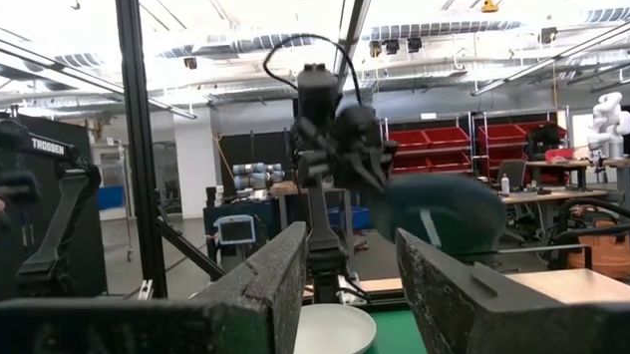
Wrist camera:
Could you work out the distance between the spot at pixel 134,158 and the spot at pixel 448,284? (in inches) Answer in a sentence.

The direct distance between the spot at pixel 134,158 and the spot at pixel 448,284 works out to 27.0 inches.

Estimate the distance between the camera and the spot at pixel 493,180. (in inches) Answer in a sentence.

The depth at the spot at pixel 493,180 is 134.6 inches.

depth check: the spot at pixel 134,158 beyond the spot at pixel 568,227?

no

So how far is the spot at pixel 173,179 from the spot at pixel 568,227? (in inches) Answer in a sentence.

Measured in 3D, the distance from the spot at pixel 173,179 to the spot at pixel 568,227 is 179.5 inches.

